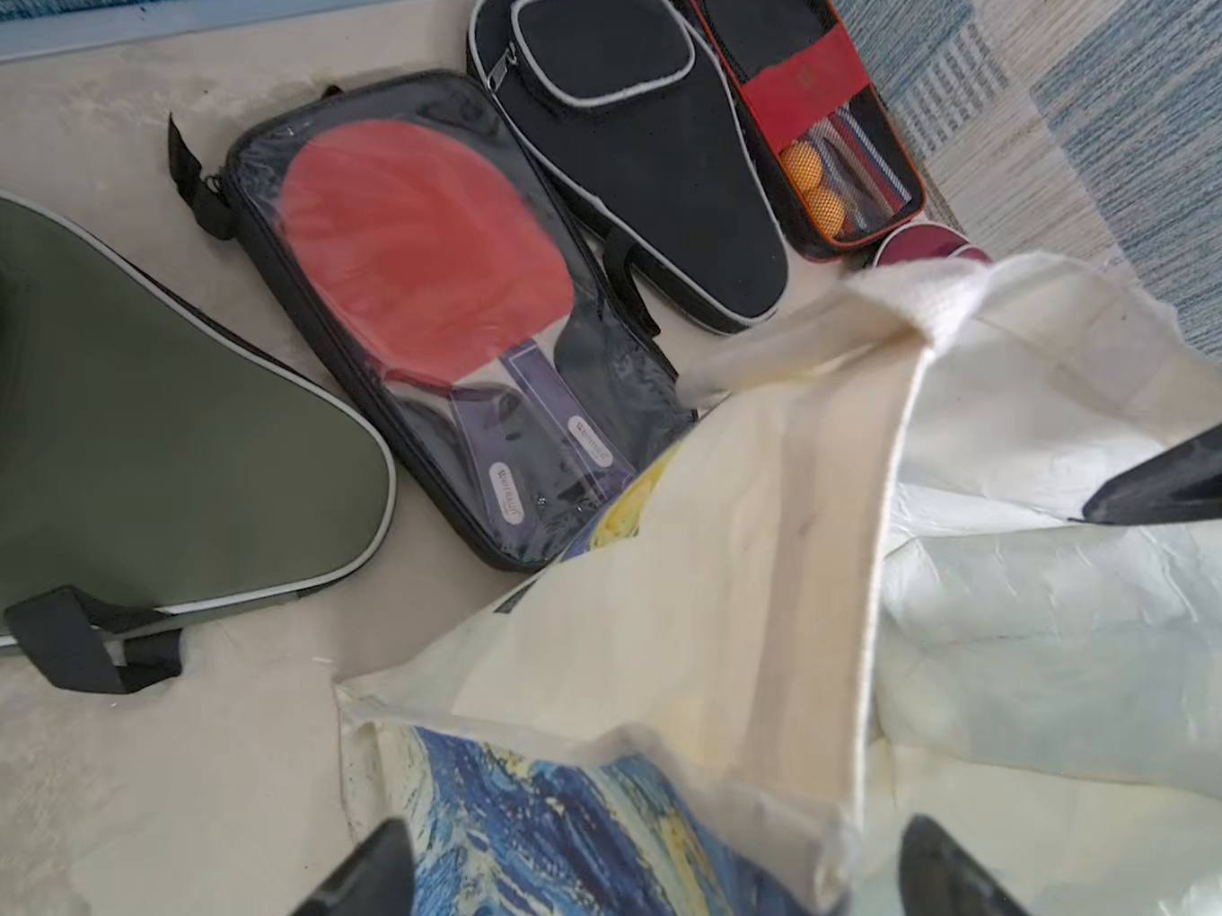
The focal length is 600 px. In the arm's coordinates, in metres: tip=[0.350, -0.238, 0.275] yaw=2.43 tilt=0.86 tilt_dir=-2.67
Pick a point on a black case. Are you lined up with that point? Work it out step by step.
Black case: at (640, 147)
Going straight down, the gripper lands at: (468, 752)
Error right in the image ≈ 0.079 m
Error up in the image ≈ 0.371 m
Image right, in the arm's axes = (cos(yaw), sin(yaw)) = (cos(2.43), sin(2.43)) = (-0.757, 0.653)
Image up, in the arm's axes = (-sin(yaw), cos(yaw)) = (-0.653, -0.757)
Move = error right · image right + error up · image up = 0.079 · (-0.757, 0.653) + 0.371 · (-0.653, -0.757) = (-0.302, -0.229) m
Goal = tip + move = (0.350, -0.238) + (-0.302, -0.229) = (0.048, -0.467) m
Distance to move = √((-0.302)² + (-0.229)²) = 0.379 m
Lined up (within 0.02 m)? 0.379 ≥ 0.02, so no
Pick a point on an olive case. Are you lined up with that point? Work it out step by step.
Olive case: at (61, 426)
Going straight down, the gripper lands at: (468, 752)
Error right in the image ≈ -0.186 m
Error up in the image ≈ 0.130 m
Image right, in the arm's axes = (cos(yaw), sin(yaw)) = (cos(2.43), sin(2.43)) = (-0.757, 0.653)
Image up, in the arm's axes = (-sin(yaw), cos(yaw)) = (-0.653, -0.757)
Move = error right · image right + error up · image up = -0.186 · (-0.757, 0.653) + 0.130 · (-0.653, -0.757) = (0.056, -0.220) m
Goal = tip + move = (0.350, -0.238) + (0.056, -0.220) = (0.406, -0.458) m
Distance to move = √(0.056² + (-0.220)²) = 0.227 m
Lined up (within 0.02 m)? 0.227 ≥ 0.02, so no
